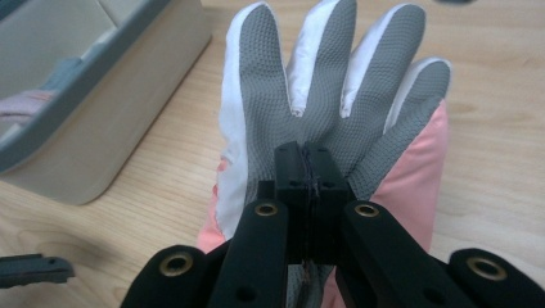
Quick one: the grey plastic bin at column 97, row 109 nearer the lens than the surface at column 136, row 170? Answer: Yes
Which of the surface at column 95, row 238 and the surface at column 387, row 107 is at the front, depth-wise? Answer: The surface at column 387, row 107
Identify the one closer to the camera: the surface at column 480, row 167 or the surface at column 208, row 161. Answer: The surface at column 480, row 167
